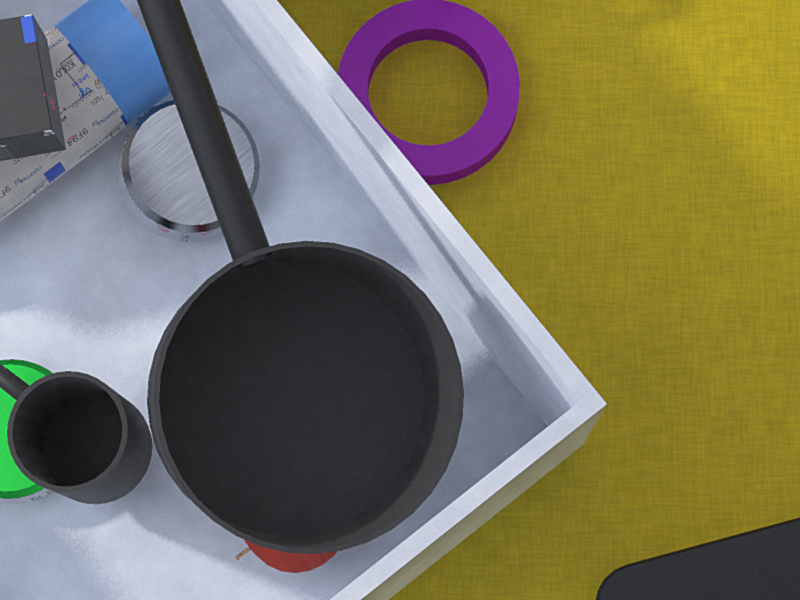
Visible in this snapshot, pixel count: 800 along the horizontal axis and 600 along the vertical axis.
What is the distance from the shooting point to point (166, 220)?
1.396 m

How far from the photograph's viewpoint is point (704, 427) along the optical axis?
141.8cm

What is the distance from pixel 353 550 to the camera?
1.401 m

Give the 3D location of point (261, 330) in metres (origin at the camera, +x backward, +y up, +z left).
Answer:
(-1.333, -0.018, 0.081)

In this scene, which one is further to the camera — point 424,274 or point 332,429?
point 424,274

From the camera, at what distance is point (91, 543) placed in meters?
1.402

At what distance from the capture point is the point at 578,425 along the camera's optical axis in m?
1.247

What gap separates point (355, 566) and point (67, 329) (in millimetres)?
232

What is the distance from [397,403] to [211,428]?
0.361ft

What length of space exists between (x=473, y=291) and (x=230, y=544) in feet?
0.753

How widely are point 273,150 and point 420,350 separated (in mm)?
192

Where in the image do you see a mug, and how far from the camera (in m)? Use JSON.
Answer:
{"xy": [76, 436], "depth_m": 1.374}

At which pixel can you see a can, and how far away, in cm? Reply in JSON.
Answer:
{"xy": [174, 174], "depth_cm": 140.1}

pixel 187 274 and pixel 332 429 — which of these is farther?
pixel 187 274

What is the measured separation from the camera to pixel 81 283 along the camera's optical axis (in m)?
1.433

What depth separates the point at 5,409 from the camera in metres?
1.382

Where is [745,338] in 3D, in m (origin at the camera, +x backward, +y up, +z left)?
(-1.428, -0.024, -0.215)

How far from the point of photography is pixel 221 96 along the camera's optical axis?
145.6cm

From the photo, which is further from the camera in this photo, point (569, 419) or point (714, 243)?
point (714, 243)
